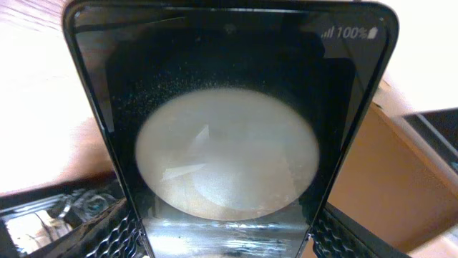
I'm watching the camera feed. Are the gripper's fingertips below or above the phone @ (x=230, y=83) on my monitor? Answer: below
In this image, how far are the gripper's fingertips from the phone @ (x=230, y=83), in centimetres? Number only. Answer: 5.7
